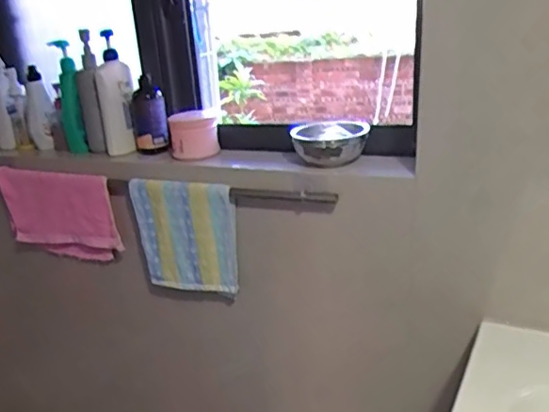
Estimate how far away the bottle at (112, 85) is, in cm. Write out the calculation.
Endpoints: (105, 28), (125, 154)
Actual size ~ 29.1 cm
Size in pixels = sqrt((125 - 105)**2 + (154 - 28)**2) = 128 px
Focal length ~ 560 px
Distance from the camera = focal length * actual size / size in pixels = 560 * 29.1 / 128 = 127.3 cm
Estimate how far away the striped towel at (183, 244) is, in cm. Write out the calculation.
Endpoints: (183, 181), (183, 290)
Actual size ~ 22.3 cm
Size in pixels = 290 - 181 = 109 px
Distance from the camera = focal length * actual size / size in pixels = 560 * 22.3 / 109 = 114.6 cm
